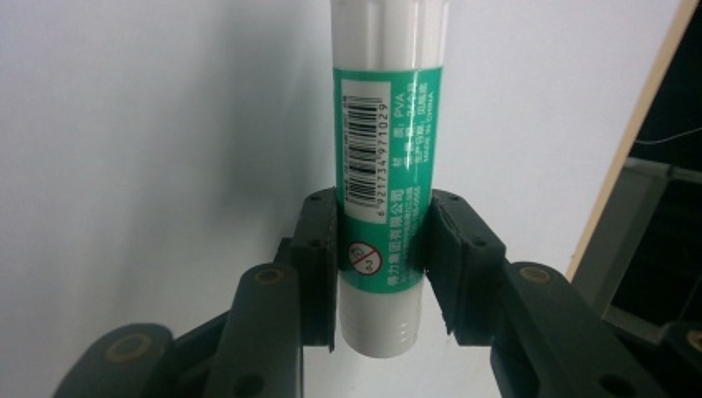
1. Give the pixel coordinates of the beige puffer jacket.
not found
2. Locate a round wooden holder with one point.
no round wooden holder in this image
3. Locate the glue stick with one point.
<386, 166>
